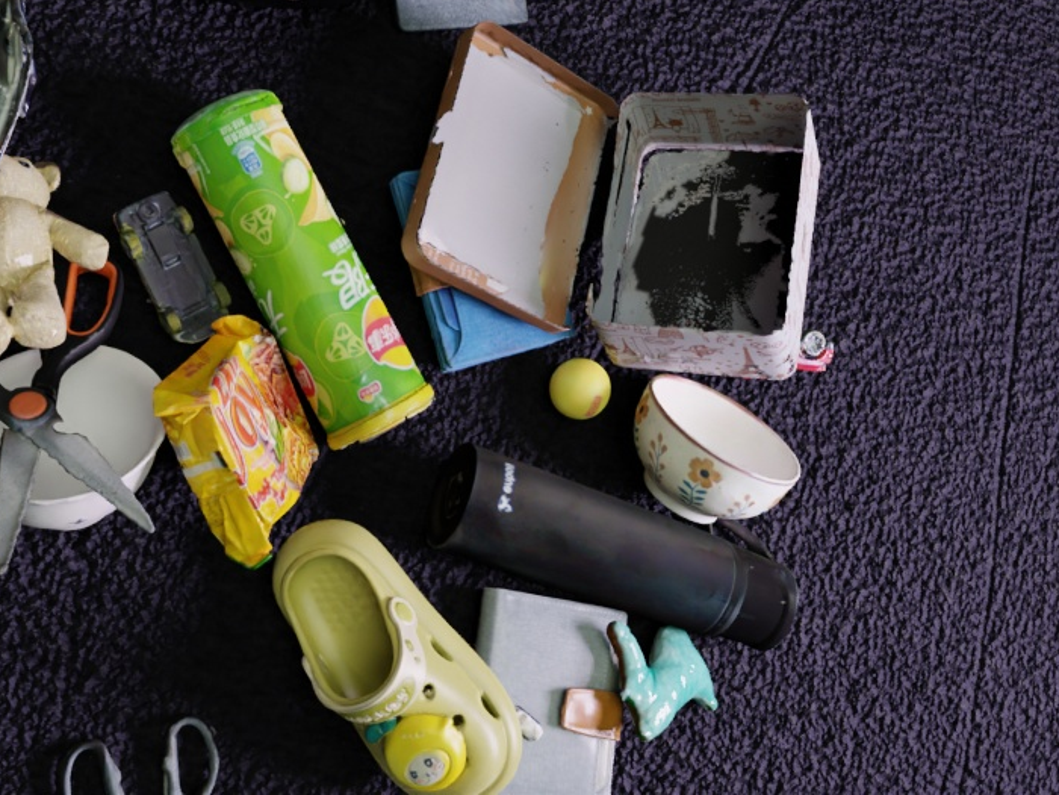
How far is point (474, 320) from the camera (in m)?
0.889
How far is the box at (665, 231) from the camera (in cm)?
90.4
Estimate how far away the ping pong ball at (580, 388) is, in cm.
91.3
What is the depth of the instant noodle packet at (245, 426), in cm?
77.7
